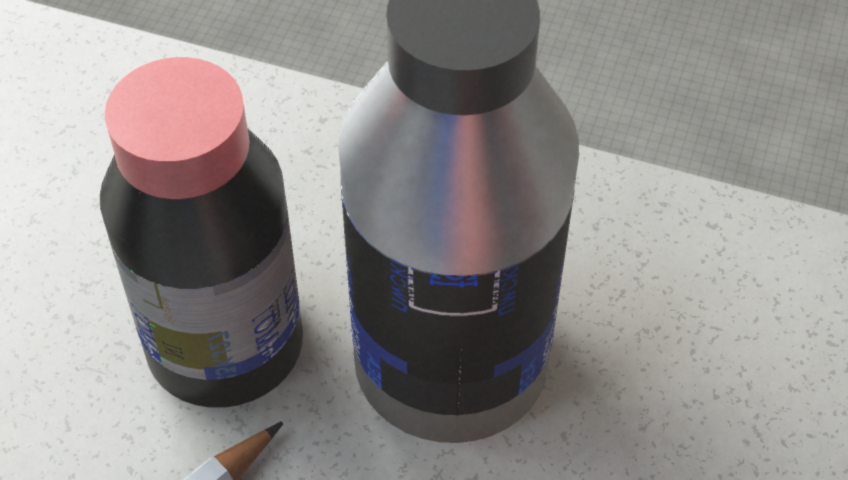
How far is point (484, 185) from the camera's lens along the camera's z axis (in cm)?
28.4

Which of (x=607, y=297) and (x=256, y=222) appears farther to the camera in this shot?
(x=607, y=297)

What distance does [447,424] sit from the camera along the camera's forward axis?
1.162 feet

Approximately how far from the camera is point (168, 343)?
13.59 inches

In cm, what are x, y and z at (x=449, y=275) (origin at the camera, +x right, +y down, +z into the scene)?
(0.5, 0.8, 30.0)

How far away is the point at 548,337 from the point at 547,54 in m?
1.000

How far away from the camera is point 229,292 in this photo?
12.87 inches

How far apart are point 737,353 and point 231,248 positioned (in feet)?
0.477

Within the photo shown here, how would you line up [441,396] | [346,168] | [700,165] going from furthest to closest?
[700,165], [441,396], [346,168]

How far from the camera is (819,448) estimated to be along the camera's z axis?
36.1cm

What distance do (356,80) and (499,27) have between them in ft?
3.415

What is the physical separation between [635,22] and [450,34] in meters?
1.109

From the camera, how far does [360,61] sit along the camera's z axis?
131.7 cm

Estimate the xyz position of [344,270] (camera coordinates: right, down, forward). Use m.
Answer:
(-0.022, 0.009, 0.394)

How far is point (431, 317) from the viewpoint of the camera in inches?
12.38

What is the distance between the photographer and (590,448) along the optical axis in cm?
36.1

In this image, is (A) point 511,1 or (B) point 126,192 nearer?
(A) point 511,1

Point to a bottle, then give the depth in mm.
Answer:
(200, 234), 311 mm
